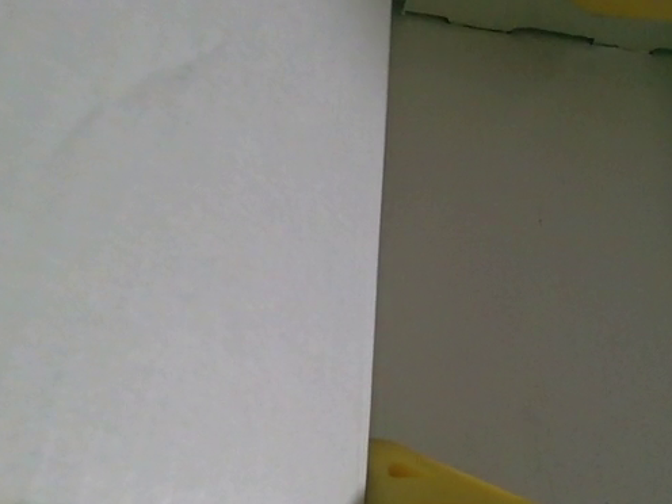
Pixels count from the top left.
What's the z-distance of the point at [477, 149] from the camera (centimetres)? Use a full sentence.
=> The depth of the point at [477, 149] is 14 centimetres.
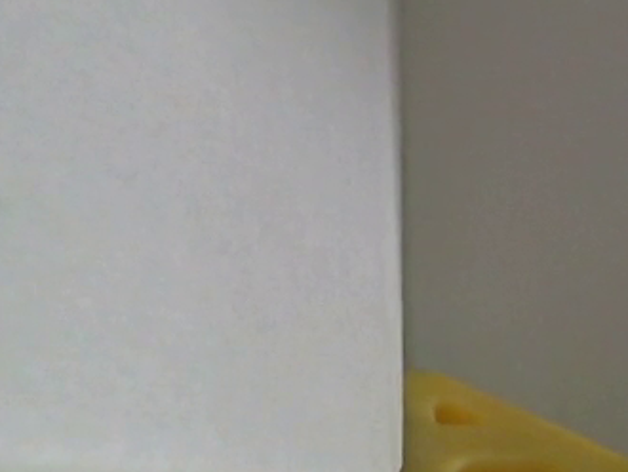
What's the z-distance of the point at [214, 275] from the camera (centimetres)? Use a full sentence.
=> The depth of the point at [214, 275] is 7 centimetres.
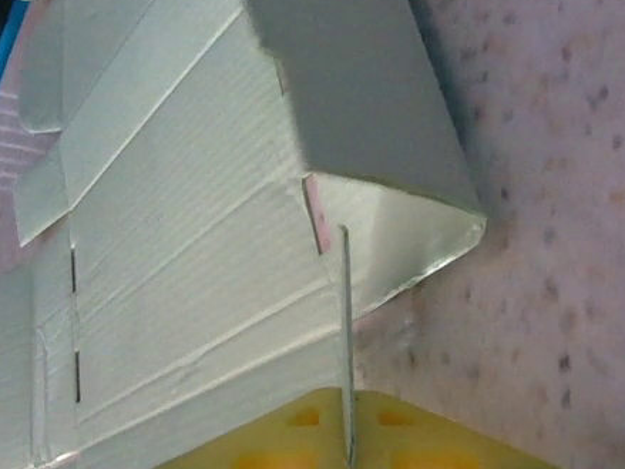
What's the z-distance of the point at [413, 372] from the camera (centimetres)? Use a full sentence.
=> The depth of the point at [413, 372] is 11 centimetres.
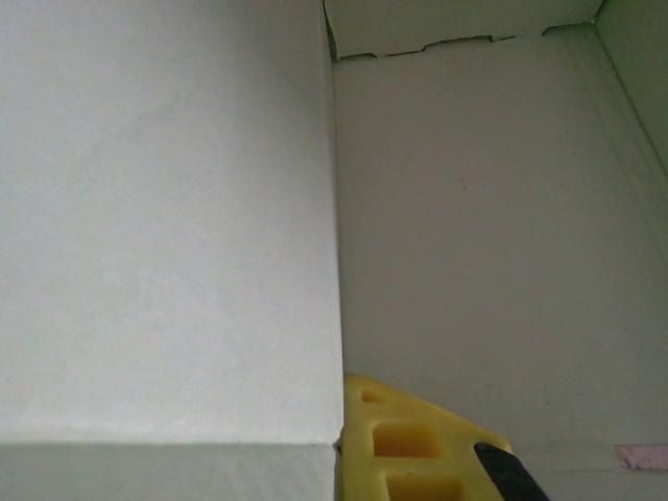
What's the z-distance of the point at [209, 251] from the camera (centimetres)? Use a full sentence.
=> The depth of the point at [209, 251] is 7 centimetres.
